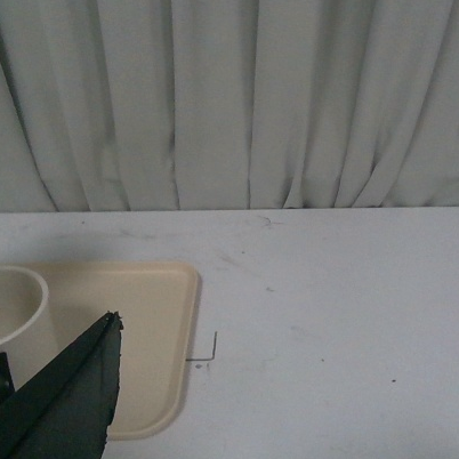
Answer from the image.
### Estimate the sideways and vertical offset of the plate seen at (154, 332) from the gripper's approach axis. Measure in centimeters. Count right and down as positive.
-10.5, 26.0

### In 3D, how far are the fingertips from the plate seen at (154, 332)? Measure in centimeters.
38.0

